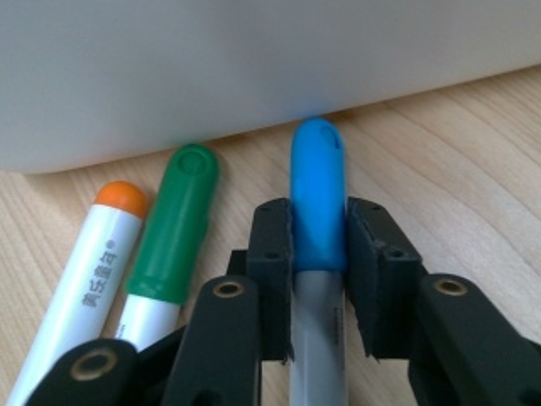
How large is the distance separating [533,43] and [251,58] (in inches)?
3.30

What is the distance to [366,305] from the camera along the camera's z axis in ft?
0.245

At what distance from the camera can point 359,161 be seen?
121 millimetres

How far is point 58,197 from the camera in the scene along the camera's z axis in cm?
12.5

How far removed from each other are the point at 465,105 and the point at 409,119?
0.068 feet

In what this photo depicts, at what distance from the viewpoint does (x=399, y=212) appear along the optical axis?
0.114m

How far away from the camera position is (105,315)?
0.102 metres

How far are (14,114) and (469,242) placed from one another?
12.6 cm

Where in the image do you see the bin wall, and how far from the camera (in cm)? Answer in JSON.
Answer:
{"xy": [225, 68], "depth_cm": 8.6}

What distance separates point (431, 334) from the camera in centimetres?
5.9

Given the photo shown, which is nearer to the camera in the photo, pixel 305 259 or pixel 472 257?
pixel 305 259

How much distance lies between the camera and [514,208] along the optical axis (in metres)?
0.112

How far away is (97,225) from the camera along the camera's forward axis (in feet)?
0.349

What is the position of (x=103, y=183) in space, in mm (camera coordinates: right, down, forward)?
(-56, -7, 126)

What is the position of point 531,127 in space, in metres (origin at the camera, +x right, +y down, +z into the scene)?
(0.089, -0.026, 0.120)

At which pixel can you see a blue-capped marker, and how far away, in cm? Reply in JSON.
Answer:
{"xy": [318, 195], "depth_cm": 9.1}

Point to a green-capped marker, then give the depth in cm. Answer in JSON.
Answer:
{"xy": [178, 224], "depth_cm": 10.3}

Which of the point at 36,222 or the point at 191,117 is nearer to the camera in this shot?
the point at 191,117

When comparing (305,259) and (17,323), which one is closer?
(305,259)

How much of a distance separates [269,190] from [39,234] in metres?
0.075
